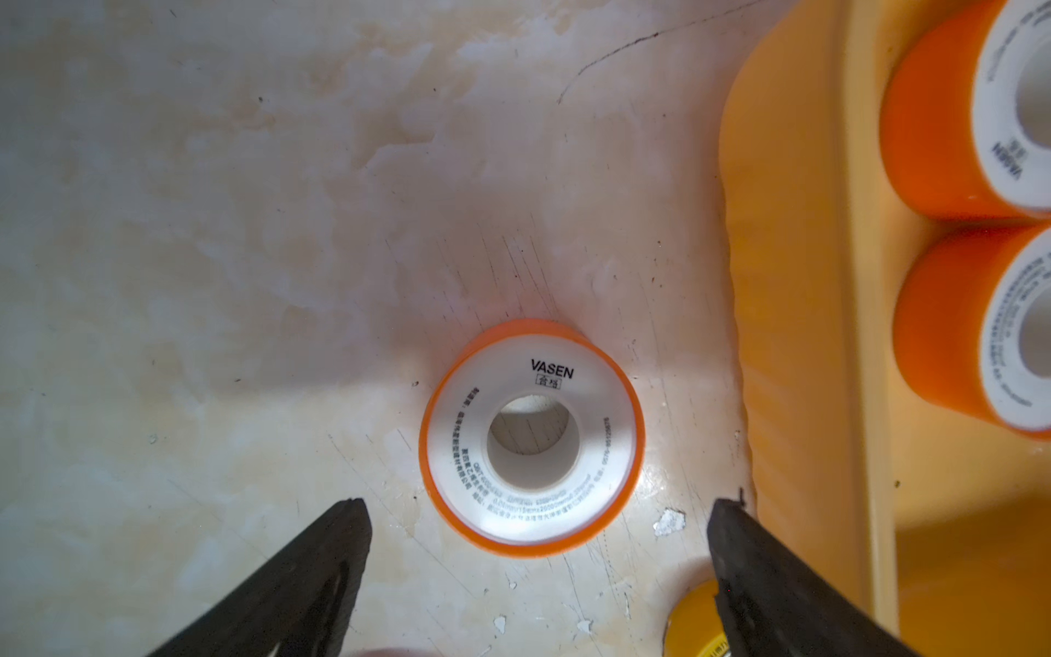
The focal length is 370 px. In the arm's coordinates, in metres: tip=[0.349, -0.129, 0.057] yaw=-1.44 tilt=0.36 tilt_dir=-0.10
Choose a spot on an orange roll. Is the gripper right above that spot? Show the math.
Orange roll: at (531, 437)
Spot straight below the gripper: (519, 445)
Gap right in the image ≈ 0.005 m
Gap up in the image ≈ 0.002 m
Image right, in the arm's axes = (cos(yaw), sin(yaw)) = (cos(-1.44), sin(-1.44)) = (0.130, -0.991)
Image up, in the arm's axes = (-sin(yaw), cos(yaw)) = (0.991, 0.130)
Move = gap right × image right + gap up × image up = 0.005 × (0.130, -0.991) + 0.002 × (0.991, 0.130) = (0.003, -0.005) m
Goal = tip + move = (0.349, -0.129) + (0.003, -0.005) = (0.352, -0.134) m
Length of the move = √(0.003² + (-0.005)²) = 0.006 m
Lined up (within 0.02 m)? 0.006 < 0.02, so yes
